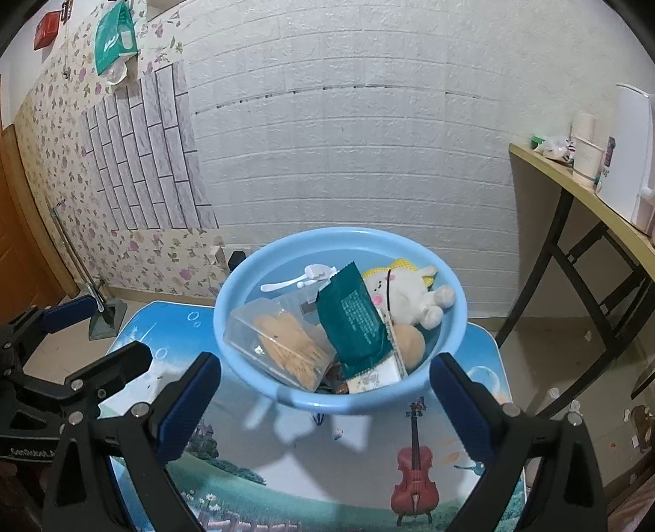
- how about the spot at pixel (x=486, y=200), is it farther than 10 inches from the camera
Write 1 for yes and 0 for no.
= 1
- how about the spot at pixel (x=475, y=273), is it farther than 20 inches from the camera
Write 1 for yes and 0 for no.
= 1
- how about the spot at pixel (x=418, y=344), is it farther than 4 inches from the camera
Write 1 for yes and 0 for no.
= 1
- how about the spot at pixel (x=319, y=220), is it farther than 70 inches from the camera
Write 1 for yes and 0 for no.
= 0
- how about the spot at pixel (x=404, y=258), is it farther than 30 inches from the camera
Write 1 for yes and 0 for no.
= 0
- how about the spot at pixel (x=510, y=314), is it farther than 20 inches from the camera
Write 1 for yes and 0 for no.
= 1
